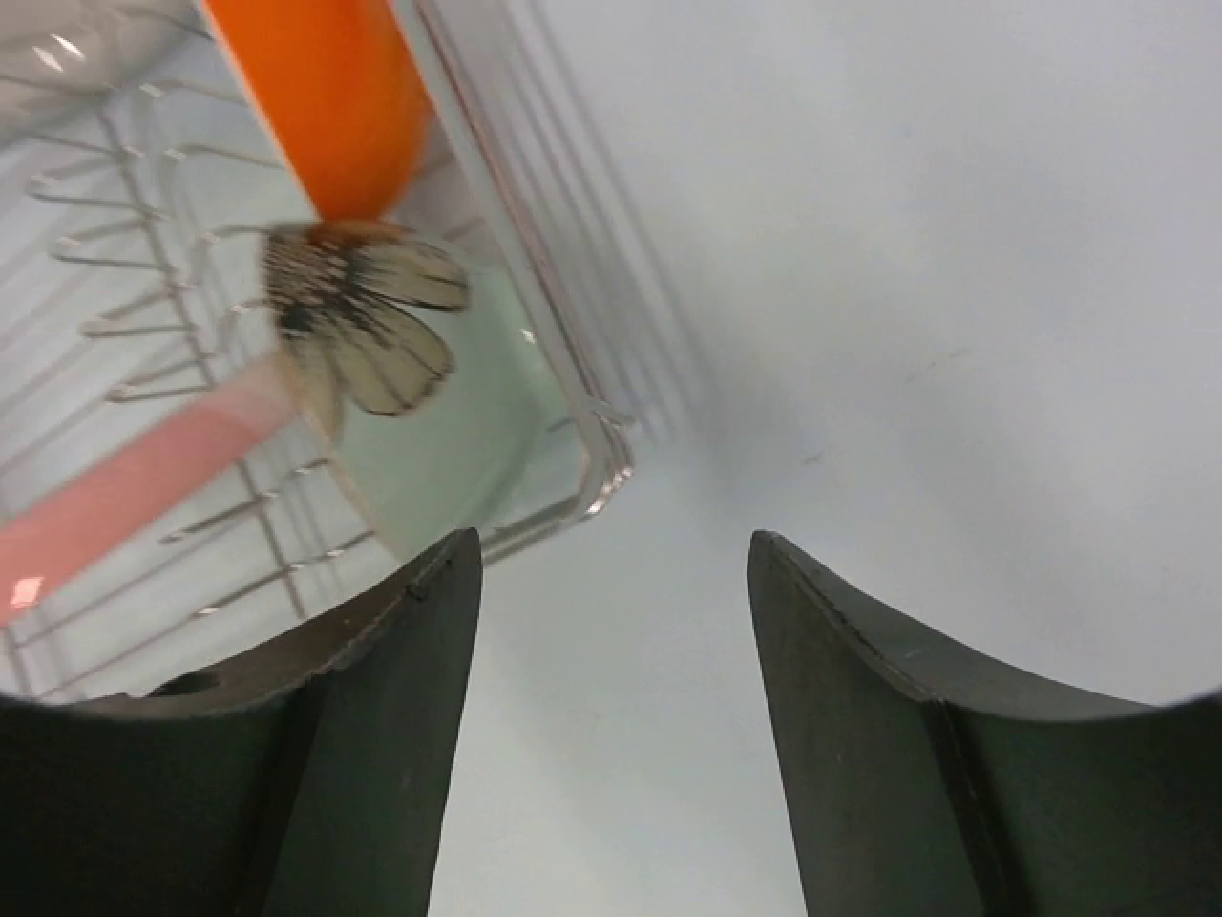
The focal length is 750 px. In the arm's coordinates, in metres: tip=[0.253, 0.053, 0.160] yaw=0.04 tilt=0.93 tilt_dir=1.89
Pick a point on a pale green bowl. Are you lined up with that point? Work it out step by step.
Pale green bowl: at (461, 430)
Going straight down, the gripper lands at: (747, 504)
Error right in the image ≈ -0.066 m
Error up in the image ≈ 0.026 m
Image right, in the arm's axes = (cos(yaw), sin(yaw)) = (cos(0.04), sin(0.04)) = (0.999, 0.040)
Image up, in the arm's axes = (-sin(yaw), cos(yaw)) = (-0.040, 0.999)
Move = error right · image right + error up · image up = -0.066 · (0.999, 0.040) + 0.026 · (-0.040, 0.999) = (-0.067, 0.023) m
New position = tip + move = (0.253, 0.053) + (-0.067, 0.023) = (0.186, 0.076) m
Length of the move = √((-0.067)² + 0.023²) = 0.071 m
Lined up (within 0.02 m)? 0.071 ≥ 0.02, so no
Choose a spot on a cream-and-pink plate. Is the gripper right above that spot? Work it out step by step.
Cream-and-pink plate: at (115, 505)
Going straight down, the gripper lands at: (747, 504)
Error right in the image ≈ -0.128 m
Error up in the image ≈ 0.006 m
Image right, in the arm's axes = (cos(yaw), sin(yaw)) = (cos(0.04), sin(0.04)) = (0.999, 0.040)
Image up, in the arm's axes = (-sin(yaw), cos(yaw)) = (-0.040, 0.999)
Move = error right · image right + error up · image up = -0.128 · (0.999, 0.040) + 0.006 · (-0.040, 0.999) = (-0.128, 0.001) m
New position = tip + move = (0.253, 0.053) + (-0.128, 0.001) = (0.125, 0.054) m
Length of the move = √((-0.128)² + 0.001²) = 0.128 m
Lined up (within 0.02 m)? 0.128 ≥ 0.02, so no
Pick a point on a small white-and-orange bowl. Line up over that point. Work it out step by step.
Small white-and-orange bowl: at (327, 98)
Going straight down, the gripper lands at: (747, 504)
Error right in the image ≈ -0.103 m
Error up in the image ≈ 0.123 m
Image right, in the arm's axes = (cos(yaw), sin(yaw)) = (cos(0.04), sin(0.04)) = (0.999, 0.040)
Image up, in the arm's axes = (-sin(yaw), cos(yaw)) = (-0.040, 0.999)
Move = error right · image right + error up · image up = -0.103 · (0.999, 0.040) + 0.123 · (-0.040, 0.999) = (-0.108, 0.119) m
New position = tip + move = (0.253, 0.053) + (-0.108, 0.119) = (0.145, 0.172) m
Length of the move = √((-0.108)² + 0.119²) = 0.161 m
Lined up before moving (within 0.02 m)? 0.161 ≥ 0.02, so no
